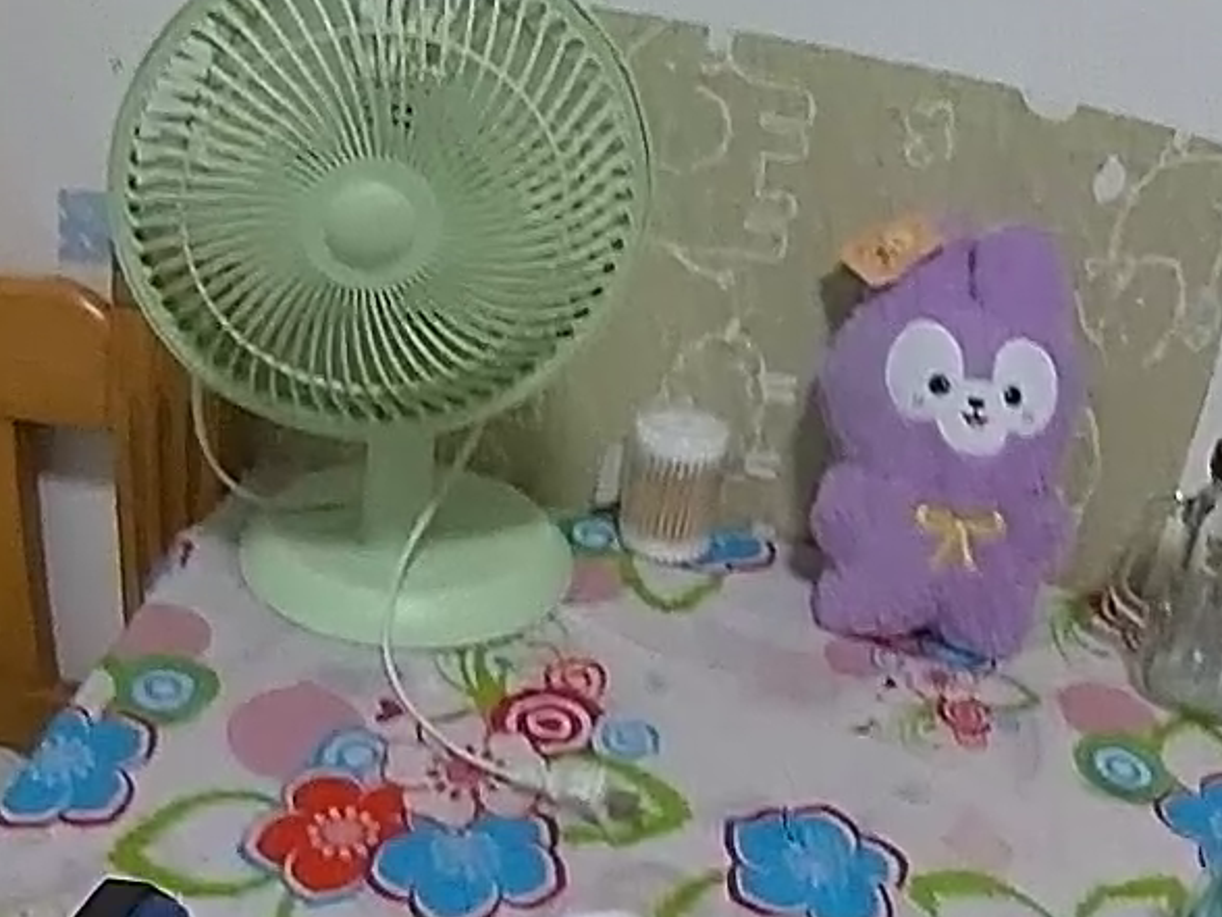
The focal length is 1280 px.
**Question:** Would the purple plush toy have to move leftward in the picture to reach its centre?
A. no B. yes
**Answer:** B

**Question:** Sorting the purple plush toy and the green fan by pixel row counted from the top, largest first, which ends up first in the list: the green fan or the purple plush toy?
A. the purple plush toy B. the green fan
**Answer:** A

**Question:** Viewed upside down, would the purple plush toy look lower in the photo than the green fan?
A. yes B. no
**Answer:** B

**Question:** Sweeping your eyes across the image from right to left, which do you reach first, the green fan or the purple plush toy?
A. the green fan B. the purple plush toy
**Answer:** B

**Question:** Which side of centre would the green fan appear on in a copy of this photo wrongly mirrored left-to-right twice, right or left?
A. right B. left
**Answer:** B

